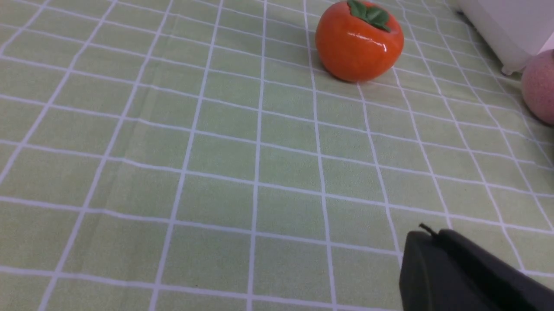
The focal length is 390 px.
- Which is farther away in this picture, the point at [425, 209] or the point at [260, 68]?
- The point at [260, 68] is more distant.
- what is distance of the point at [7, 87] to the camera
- That's 0.256 meters.
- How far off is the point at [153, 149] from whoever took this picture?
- Maybe 0.253 meters.
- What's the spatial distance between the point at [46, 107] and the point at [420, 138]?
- Somewhere around 0.291 meters.
